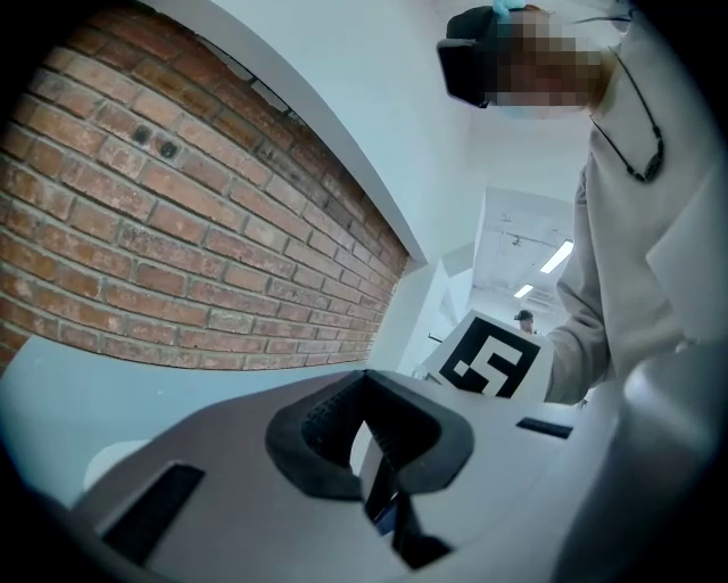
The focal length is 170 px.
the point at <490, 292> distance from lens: 5201 millimeters
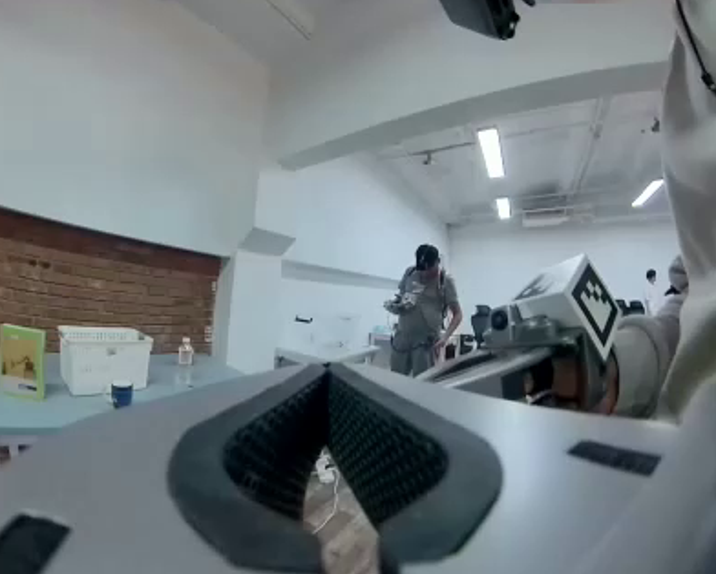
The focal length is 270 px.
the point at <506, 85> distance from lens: 1075 millimeters
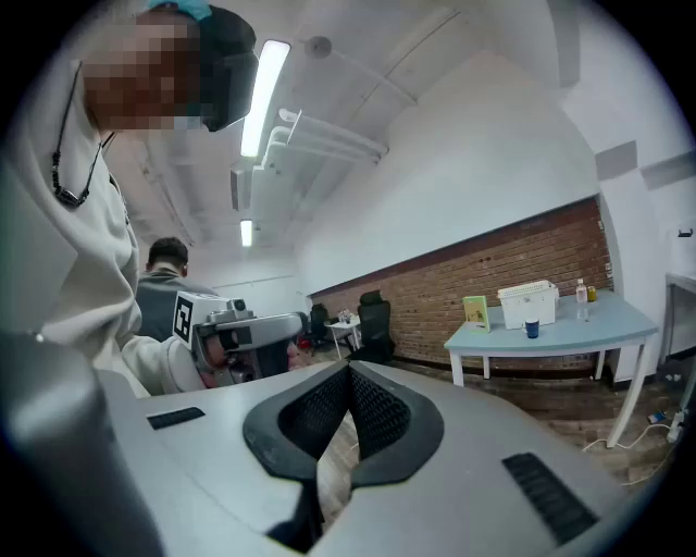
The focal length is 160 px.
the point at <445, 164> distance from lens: 1284 millimeters
